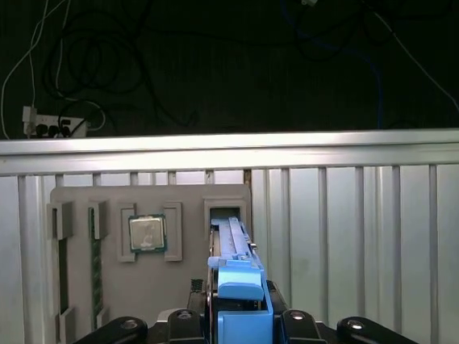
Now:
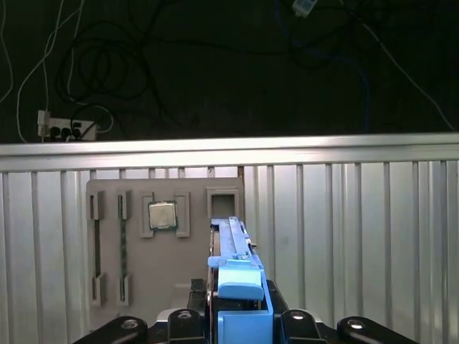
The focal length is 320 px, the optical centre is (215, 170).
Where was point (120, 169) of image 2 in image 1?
[94, 174]
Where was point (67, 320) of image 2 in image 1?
out of view
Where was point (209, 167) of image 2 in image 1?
[207, 171]
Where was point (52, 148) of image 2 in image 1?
[7, 147]
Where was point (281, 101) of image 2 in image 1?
[286, 96]
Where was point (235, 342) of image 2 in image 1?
moved
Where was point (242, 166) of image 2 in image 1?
[249, 170]
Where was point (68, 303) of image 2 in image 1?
[29, 343]
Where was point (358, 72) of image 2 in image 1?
[369, 65]
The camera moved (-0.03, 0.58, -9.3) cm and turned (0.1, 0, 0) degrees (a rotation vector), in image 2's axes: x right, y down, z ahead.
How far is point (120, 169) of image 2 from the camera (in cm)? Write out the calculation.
Match in image 1: (94, 174)
Lens distortion: small
With the camera's turn undone = (94, 174) rotated by (-0.1, 0, 0) degrees = (94, 175)
Shift in x = 94 - 120 = -26 px
Pixels from centre = 94 - 215 = -121 px
Depth = (focal length * move right - pixels from centre * move ahead) / shift = (320 * (-0.03) - (-121) * (-9.3)) / (-26) = (-9.6 - 1125.3) / (-26) = -1134.9 / (-26) = 43.7 cm
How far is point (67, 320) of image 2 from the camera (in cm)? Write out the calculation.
Match in image 1: out of view, so can't triangulate
Depth by eye ≈ 43.3 cm
